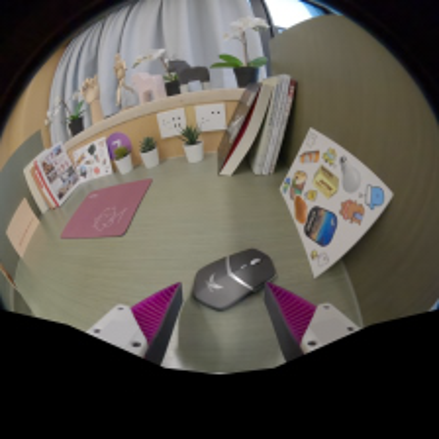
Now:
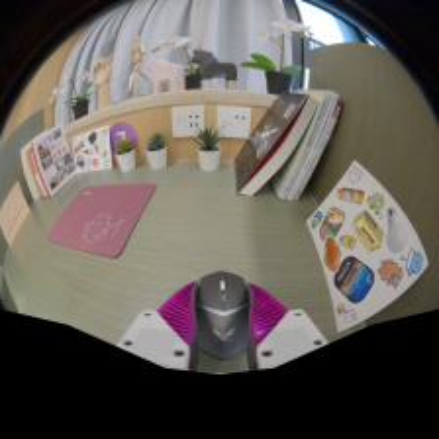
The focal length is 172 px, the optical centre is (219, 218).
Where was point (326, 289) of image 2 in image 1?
[299, 240]
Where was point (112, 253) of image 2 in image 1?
[119, 233]
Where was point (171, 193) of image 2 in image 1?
[164, 183]
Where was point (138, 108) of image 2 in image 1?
[128, 118]
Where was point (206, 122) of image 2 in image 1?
[187, 121]
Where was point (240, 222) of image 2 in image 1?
[220, 196]
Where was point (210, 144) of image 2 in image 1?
[193, 139]
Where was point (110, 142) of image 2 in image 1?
[108, 150]
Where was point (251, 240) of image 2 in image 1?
[229, 207]
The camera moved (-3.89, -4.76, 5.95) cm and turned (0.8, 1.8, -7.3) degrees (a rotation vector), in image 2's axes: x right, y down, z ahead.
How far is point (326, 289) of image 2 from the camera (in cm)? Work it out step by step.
Match in image 1: (299, 240)
Lens distortion: too large to triangulate
Depth ≈ 19.2 cm
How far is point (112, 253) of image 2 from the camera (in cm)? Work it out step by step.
Match in image 1: (119, 233)
Lens distortion: too large to triangulate
Depth ≈ 22.7 cm
